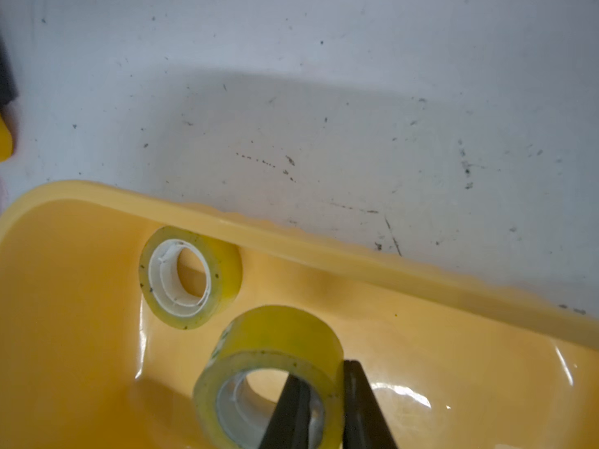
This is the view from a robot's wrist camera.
Input: Measure the surface at (21, 71) to the surface at (409, 119), straight line. Reply in plain English.
Output: Straight line: 23.6 cm.
Input: Report the depth value at the surface at (191, 377). Reply in plain English.
Output: It's about 16.8 cm away.
Input: Distance of the surface at (409, 119) from the lens? Reply in plain English.
Output: It's roughly 12.0 cm from the lens.
Input: What's the range from the camera to the surface at (168, 35)? Reply in plain English.
Output: That's 15.2 cm.
Input: What depth does the camera see the surface at (21, 71) at? Reply in plain English.
Output: About 18.6 cm from the camera.
Input: Say the depth of the surface at (53, 313). Reply in plain English.
Output: Maybe 13.1 cm.
